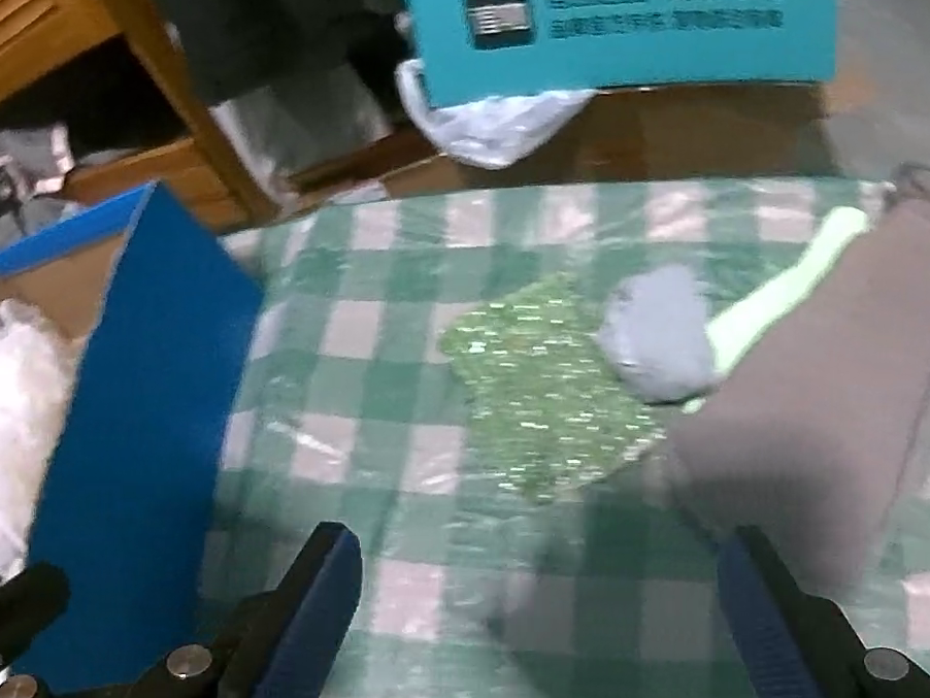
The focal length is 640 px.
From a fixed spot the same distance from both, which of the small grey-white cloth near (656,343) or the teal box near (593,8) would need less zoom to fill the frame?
the teal box
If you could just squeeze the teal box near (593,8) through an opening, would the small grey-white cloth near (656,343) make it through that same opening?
yes
